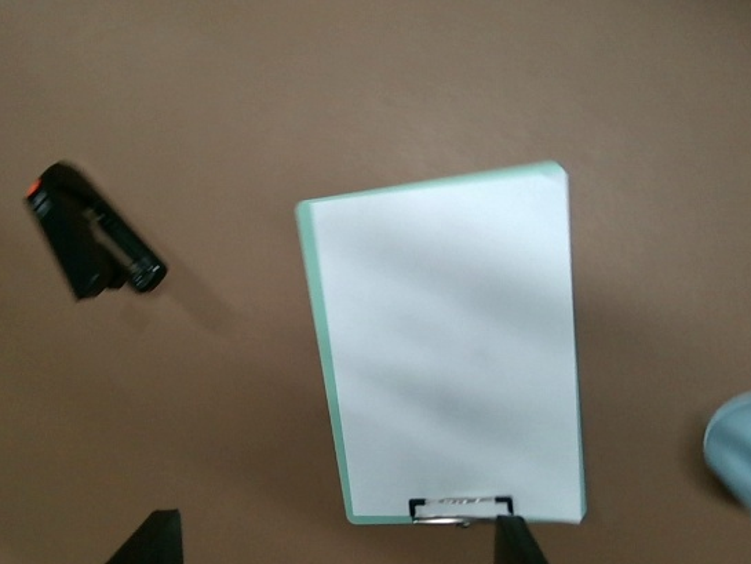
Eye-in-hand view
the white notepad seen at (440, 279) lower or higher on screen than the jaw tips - higher
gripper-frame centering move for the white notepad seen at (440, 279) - right by 0.066 m, up by 0.072 m
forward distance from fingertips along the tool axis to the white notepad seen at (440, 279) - 0.300 m
